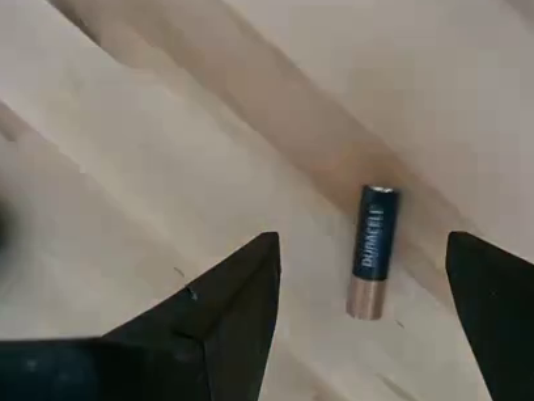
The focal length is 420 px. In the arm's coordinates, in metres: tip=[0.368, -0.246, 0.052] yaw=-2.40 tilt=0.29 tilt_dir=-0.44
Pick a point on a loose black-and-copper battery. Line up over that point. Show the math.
Loose black-and-copper battery: pixel (371, 253)
Spot straight below the gripper: (371, 217)
Error right in the image ≈ 0.000 m
Error up in the image ≈ -0.013 m
Image right, in the arm's axes = (cos(yaw), sin(yaw)) = (cos(-2.40), sin(-2.40)) = (-0.737, -0.675)
Image up, in the arm's axes = (-sin(yaw), cos(yaw)) = (0.675, -0.737)
Move = error right × image right + error up × image up = 0.000 × (-0.737, -0.675) + (-0.013) × (0.675, -0.737) = (-0.009, 0.010) m
Target = tip + move = (0.368, -0.246) + (-0.009, 0.010) = (0.359, -0.236) m
Length of the move = √((-0.009)² + 0.010²) = 0.013 m
Already lined up (within 0.02 m)? 0.013 < 0.02, so yes
